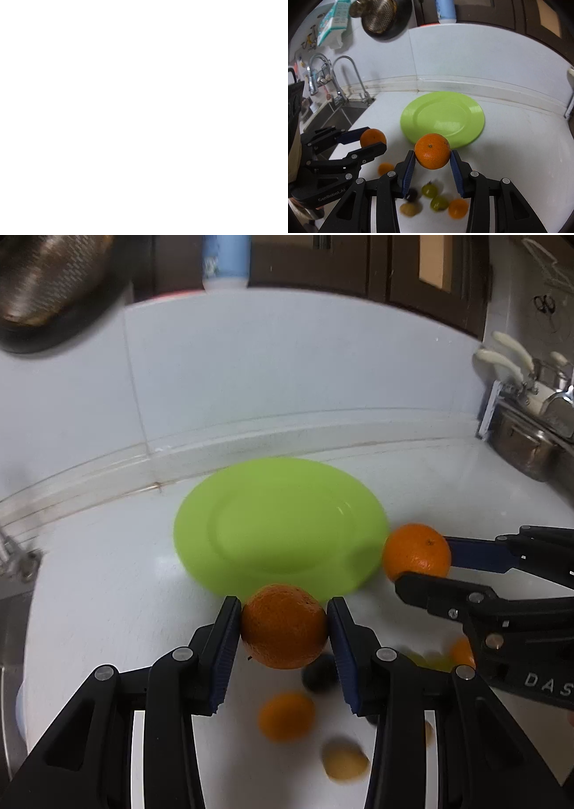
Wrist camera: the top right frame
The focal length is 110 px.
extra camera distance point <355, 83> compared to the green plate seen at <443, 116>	21.2 centimeters.
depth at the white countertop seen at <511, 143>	21.0 centimeters.
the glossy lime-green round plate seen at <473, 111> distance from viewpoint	27.9 centimeters.
